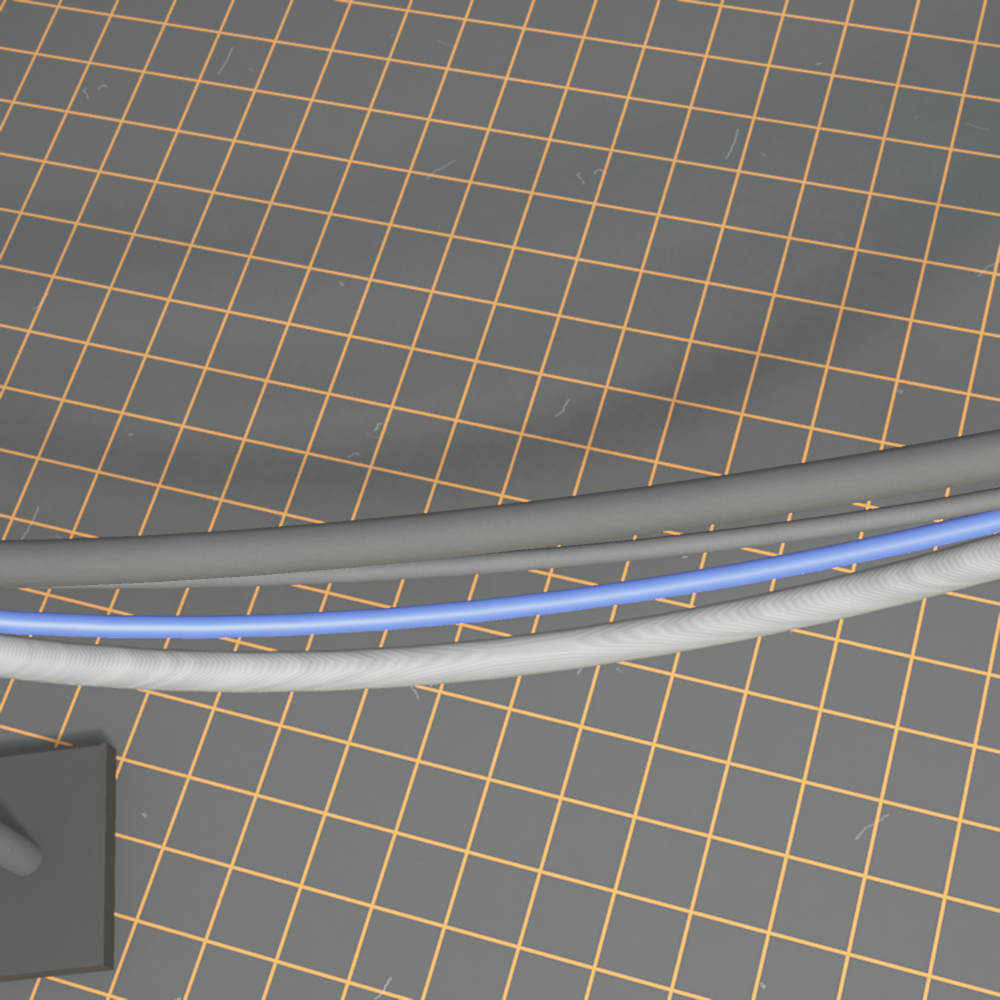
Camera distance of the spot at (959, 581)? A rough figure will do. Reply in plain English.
The depth of the spot at (959, 581) is 434 mm.
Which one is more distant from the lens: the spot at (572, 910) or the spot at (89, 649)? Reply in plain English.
Of the spot at (572, 910) and the spot at (89, 649), the camera is farther from the spot at (572, 910).
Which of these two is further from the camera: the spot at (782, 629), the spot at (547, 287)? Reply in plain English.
Of the spot at (782, 629) and the spot at (547, 287), the more distant from the viewpoint is the spot at (547, 287).
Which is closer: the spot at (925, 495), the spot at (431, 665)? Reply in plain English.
Of the spot at (925, 495) and the spot at (431, 665), the camera is closer to the spot at (431, 665).
